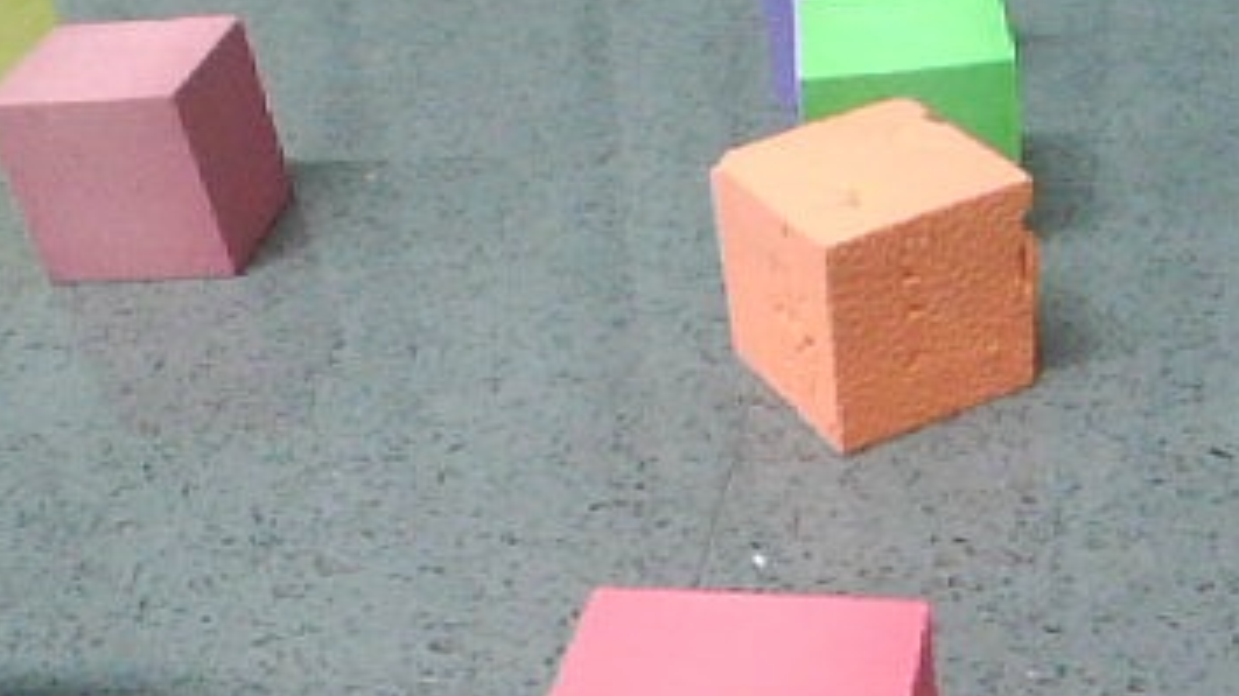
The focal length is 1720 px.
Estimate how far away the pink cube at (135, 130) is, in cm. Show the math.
Actual span ~ 8.1 cm
Opposite edges: (129, 21), (144, 279)
Apparent span = sqrt((144 - 129)**2 + (279 - 21)**2) = 258 px
Distance from the camera = focal length * actual span / apparent span = 1720 * 8.1 / 258 = 54.0 cm
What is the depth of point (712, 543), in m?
0.419
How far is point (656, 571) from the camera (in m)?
0.412
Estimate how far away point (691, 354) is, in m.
0.486
